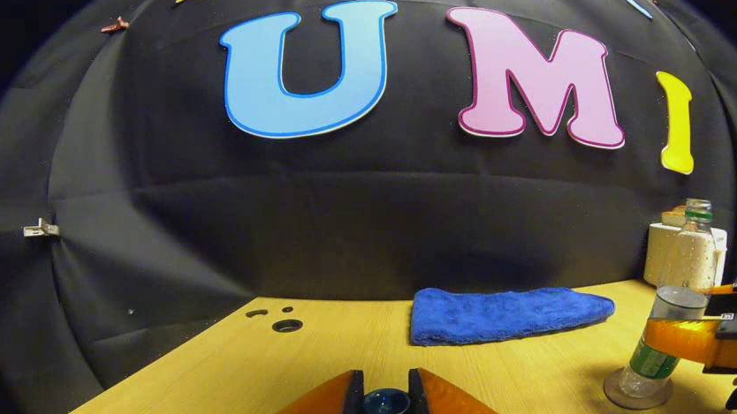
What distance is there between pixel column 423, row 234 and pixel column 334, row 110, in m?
About 0.273 metres.
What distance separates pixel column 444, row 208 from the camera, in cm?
About 44.7 centimetres.
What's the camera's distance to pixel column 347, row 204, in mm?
About 462 millimetres.
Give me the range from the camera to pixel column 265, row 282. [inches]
About 21.6 inches.
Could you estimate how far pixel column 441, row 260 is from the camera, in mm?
About 473 millimetres.
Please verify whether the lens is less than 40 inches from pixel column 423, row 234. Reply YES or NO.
YES.
